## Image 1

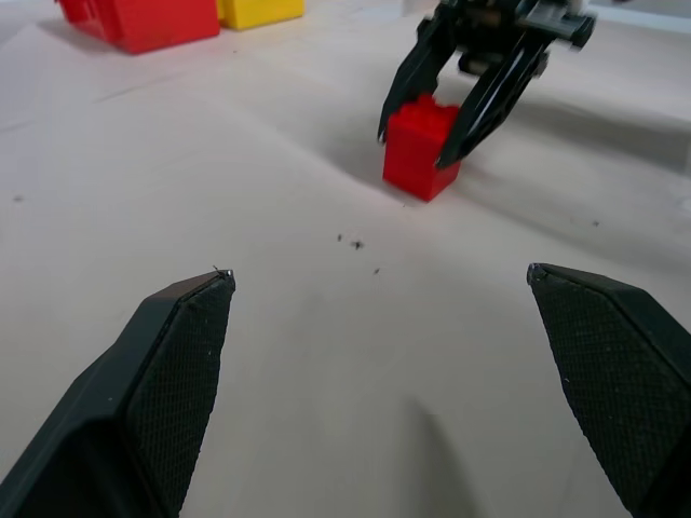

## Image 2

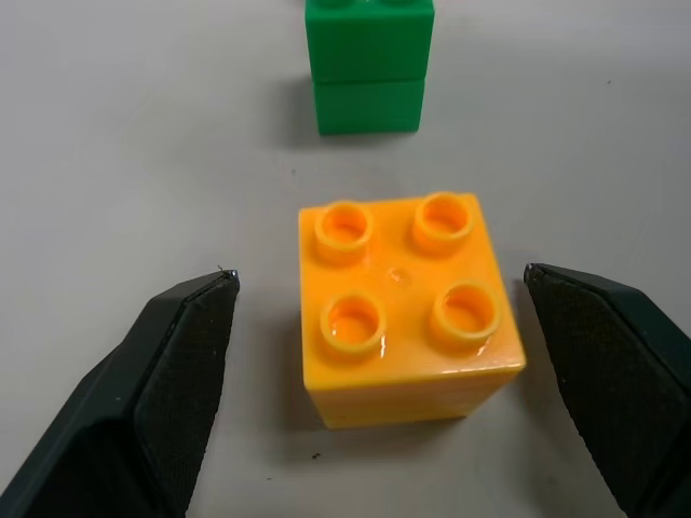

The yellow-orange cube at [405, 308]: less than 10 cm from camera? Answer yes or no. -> Yes
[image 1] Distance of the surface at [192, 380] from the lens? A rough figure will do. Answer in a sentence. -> The surface at [192, 380] is at a depth of 7 cm.
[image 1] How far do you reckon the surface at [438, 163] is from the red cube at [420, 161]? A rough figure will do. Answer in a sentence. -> The distance separating the surface at [438, 163] and the red cube at [420, 161] is roughly 1 cm.
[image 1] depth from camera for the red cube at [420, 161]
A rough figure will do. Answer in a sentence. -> The red cube at [420, 161] sits 21 cm from the camera.
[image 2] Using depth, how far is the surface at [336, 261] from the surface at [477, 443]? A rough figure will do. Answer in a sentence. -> A string stretched from the surface at [336, 261] to the surface at [477, 443] would measure 5 cm.
